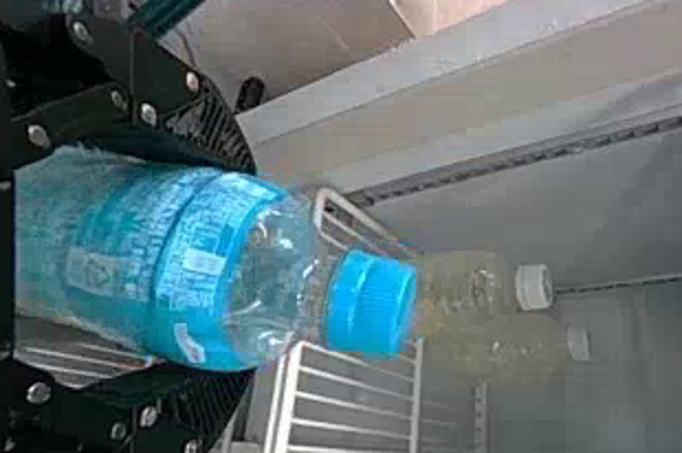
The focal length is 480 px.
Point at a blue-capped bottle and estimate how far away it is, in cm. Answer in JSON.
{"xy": [174, 258], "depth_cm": 13.3}
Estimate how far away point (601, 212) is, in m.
0.389
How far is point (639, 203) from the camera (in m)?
0.374
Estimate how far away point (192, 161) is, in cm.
15.4
